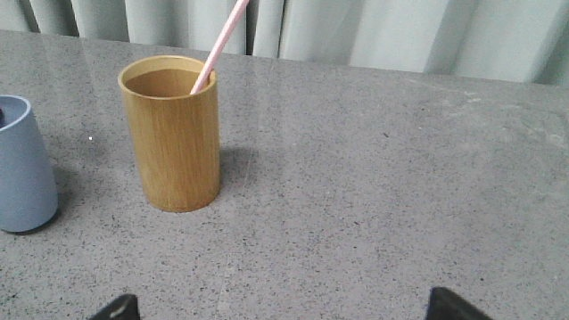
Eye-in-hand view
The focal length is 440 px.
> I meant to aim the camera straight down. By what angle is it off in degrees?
53 degrees.
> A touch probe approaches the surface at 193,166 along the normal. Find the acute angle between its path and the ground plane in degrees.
3 degrees.
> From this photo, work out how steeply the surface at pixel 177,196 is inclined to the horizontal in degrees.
89 degrees.
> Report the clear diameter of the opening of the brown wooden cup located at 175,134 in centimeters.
7cm.
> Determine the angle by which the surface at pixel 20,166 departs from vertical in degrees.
5 degrees.
